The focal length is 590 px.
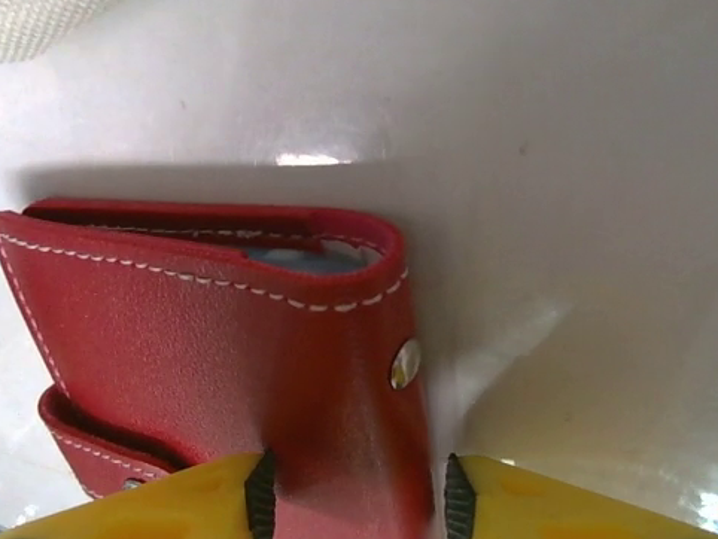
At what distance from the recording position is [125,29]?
0.075m

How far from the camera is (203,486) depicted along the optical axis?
0.255 feet

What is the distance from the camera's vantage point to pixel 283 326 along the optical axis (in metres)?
0.077

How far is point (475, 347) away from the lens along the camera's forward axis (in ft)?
0.266

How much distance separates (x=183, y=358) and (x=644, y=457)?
0.223 feet

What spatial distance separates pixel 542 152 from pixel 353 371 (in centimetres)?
3.5

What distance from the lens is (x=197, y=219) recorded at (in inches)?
3.42

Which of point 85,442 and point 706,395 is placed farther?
point 85,442

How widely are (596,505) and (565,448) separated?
0.013 metres

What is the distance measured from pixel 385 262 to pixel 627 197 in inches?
1.09

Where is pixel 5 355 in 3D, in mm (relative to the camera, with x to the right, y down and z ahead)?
(-84, 20, 138)

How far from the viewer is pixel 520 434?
87 mm

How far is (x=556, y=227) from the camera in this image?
67mm

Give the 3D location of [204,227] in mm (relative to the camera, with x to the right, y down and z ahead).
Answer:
(-23, -6, 87)

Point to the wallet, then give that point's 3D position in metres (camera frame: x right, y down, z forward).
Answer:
(207, 347), at (-0.022, 0.012, 0.086)

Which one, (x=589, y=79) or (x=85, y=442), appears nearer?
(x=589, y=79)

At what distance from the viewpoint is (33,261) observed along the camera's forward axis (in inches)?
3.73

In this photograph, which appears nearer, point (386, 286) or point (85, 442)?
point (386, 286)
